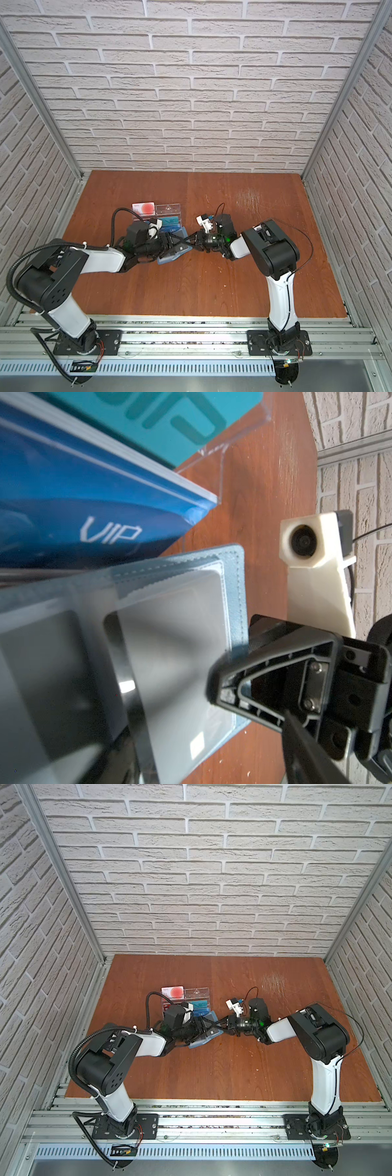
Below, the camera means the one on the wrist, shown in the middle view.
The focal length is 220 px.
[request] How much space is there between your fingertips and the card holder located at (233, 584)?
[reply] 59 millimeters
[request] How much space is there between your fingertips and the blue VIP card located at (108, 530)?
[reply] 83 millimeters
